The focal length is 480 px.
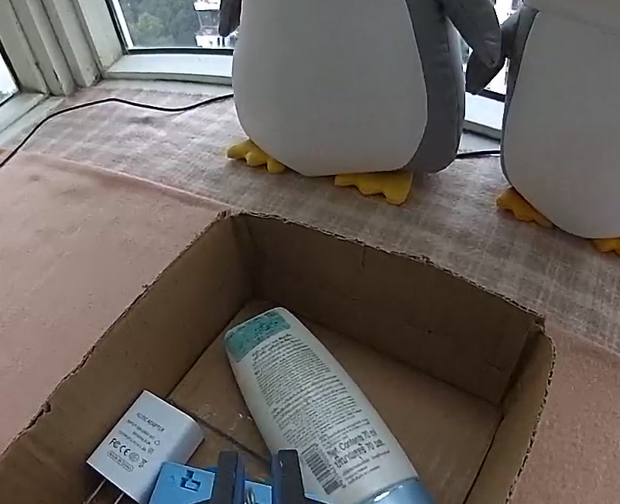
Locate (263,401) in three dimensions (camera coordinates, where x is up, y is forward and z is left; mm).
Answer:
(-64, 197, 20)

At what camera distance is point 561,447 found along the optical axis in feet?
0.643

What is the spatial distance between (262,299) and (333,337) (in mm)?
48

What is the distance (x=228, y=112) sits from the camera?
0.455 meters

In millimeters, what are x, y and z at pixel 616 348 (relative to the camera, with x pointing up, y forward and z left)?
(-46, 235, -182)

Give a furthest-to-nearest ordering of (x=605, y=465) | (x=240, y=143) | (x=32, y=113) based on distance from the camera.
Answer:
(x=32, y=113) > (x=240, y=143) > (x=605, y=465)

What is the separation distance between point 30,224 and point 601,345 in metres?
0.435

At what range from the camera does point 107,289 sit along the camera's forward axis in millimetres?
296

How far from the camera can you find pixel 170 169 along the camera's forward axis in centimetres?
39.3

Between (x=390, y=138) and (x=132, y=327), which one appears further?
(x=390, y=138)

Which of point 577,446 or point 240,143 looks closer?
point 577,446

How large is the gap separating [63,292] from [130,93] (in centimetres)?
32.4

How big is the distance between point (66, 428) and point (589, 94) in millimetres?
323

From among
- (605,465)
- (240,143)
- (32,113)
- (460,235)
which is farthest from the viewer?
(32,113)

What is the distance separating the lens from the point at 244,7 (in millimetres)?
308

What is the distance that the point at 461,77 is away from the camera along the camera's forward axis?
30.3 centimetres

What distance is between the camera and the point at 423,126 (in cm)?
30.5

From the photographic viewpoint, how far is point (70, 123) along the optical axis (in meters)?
0.505

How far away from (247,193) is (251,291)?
0.110 m

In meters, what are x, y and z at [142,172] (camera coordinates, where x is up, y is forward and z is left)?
(0.074, 0.397, 0.143)

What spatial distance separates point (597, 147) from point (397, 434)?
8.05 inches

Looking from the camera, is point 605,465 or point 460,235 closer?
point 605,465

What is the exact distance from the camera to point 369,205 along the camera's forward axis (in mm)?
333
